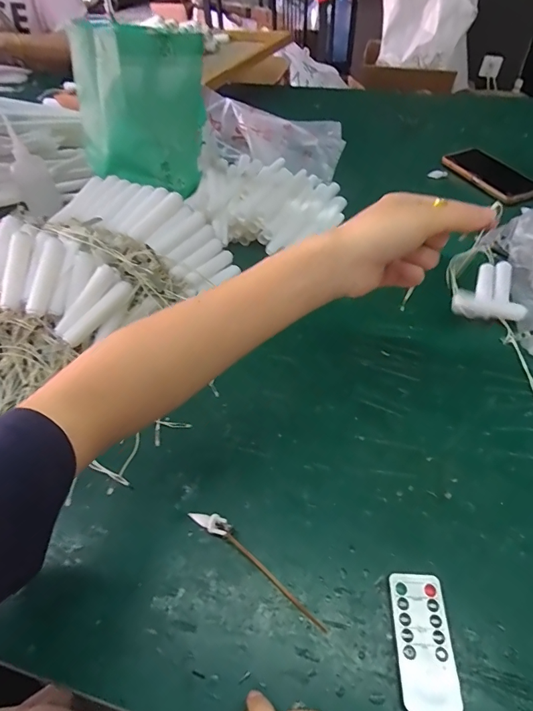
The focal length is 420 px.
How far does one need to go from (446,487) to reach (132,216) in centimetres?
46.3

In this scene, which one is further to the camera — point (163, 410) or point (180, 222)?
point (180, 222)

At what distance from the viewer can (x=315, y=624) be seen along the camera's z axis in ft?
1.021

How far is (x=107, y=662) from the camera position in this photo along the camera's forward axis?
0.986 ft

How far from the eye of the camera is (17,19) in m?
1.165

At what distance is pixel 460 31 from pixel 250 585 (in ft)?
8.339

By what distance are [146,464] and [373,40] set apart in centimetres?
261.6

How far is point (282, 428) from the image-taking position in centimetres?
42.3

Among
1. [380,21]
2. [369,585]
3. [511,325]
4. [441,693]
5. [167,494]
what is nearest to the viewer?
[441,693]

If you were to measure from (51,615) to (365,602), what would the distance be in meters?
0.243

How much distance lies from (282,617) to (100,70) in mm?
670

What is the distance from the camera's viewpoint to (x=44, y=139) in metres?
0.749

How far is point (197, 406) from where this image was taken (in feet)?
1.455

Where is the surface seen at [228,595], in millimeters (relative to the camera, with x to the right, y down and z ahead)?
(-30, 188, 324)

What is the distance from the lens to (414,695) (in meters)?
0.278

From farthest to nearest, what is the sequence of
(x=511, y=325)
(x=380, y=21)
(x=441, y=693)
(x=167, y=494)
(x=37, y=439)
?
1. (x=380, y=21)
2. (x=511, y=325)
3. (x=167, y=494)
4. (x=441, y=693)
5. (x=37, y=439)

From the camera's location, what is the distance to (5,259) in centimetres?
46.0

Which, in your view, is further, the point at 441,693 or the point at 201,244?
the point at 201,244

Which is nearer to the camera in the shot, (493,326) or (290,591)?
(290,591)

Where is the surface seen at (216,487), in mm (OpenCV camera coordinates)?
(-46, 123, 386)

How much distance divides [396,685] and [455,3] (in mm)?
2582

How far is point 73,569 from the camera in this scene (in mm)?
342

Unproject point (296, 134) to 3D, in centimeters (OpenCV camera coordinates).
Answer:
(5.4, -39.0, 73.2)
